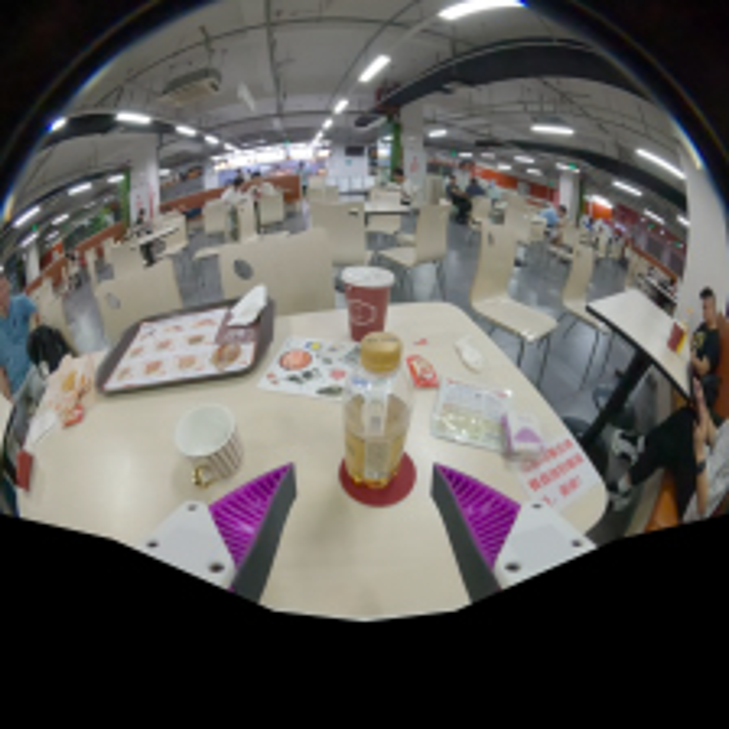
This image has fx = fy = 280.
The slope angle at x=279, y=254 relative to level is 74°.
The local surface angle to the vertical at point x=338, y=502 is 90°.
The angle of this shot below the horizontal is 38°.
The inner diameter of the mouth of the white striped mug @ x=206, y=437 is 7.2 centimetres.
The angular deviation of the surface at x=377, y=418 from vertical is 17°.
